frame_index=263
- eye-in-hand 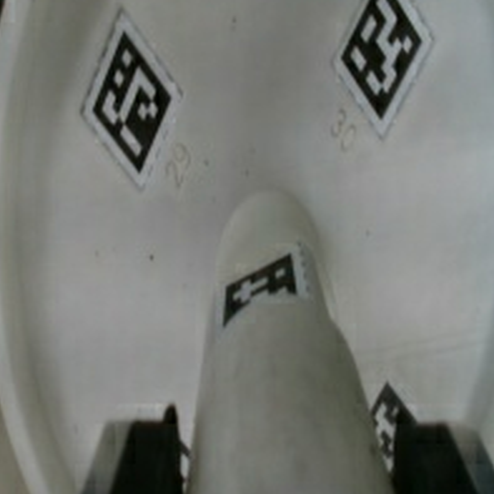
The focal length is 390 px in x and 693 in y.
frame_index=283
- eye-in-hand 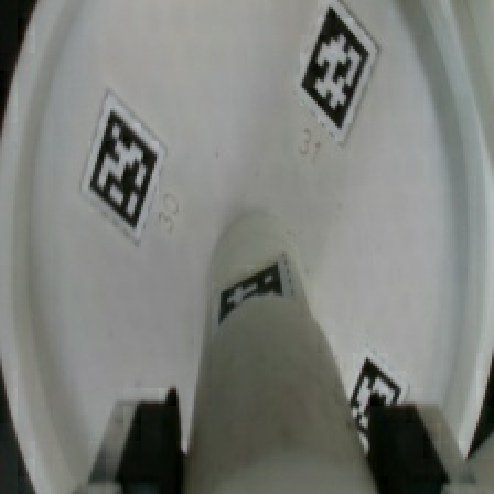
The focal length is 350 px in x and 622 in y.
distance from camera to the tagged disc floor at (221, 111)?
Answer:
The tagged disc floor at (221, 111) sits 13.9 cm from the camera.
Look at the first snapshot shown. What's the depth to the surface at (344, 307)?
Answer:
The camera is separated from the surface at (344, 307) by 15.3 cm.
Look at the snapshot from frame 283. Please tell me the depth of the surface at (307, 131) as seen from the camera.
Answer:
Seen from the camera, the surface at (307, 131) lies at a depth of 14.3 cm.
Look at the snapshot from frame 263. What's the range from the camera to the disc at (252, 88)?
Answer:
The z-distance from the camera to the disc at (252, 88) is 13.9 cm.
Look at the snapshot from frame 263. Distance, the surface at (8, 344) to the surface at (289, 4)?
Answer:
The real-world distance between the surface at (8, 344) and the surface at (289, 4) is approximately 12.0 cm.
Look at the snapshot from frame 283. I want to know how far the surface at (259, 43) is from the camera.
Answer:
Seen from the camera, the surface at (259, 43) lies at a depth of 13.7 cm.
